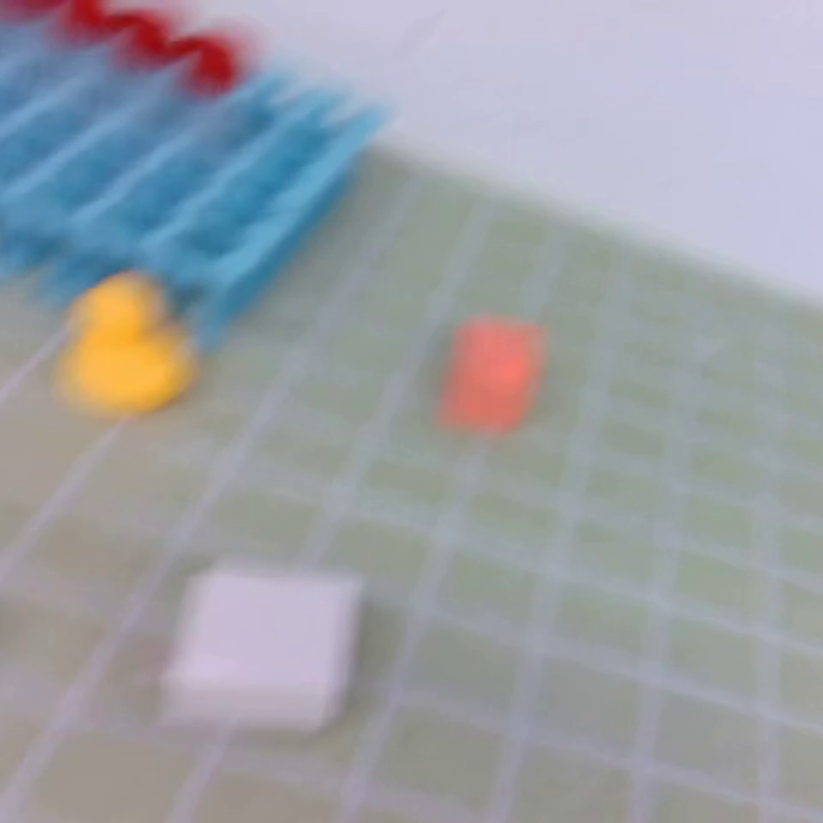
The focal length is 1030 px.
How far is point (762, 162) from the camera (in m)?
0.648
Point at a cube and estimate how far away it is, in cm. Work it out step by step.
Position in the image: (264, 642)
Edge pixels: (177, 639), (351, 657)
Span in pixels = √((351 − 177)² + (657 − 639)²) = 175 px
Real span ≈ 5.6 cm
Distance = focal length × real span ÷ span in pixels = 1030 × 5.6 ÷ 175 = 33.0 cm
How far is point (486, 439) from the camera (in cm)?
50.0
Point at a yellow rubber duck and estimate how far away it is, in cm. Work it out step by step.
Position in the image: (127, 364)
Edge pixels: (84, 294), (149, 411)
Span in pixels = √((149 − 84)² + (411 − 294)²) = 134 px
Real span ≈ 5.6 cm
Distance = focal length × real span ÷ span in pixels = 1030 × 5.6 ÷ 134 = 43.0 cm
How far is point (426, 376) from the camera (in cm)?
52.2
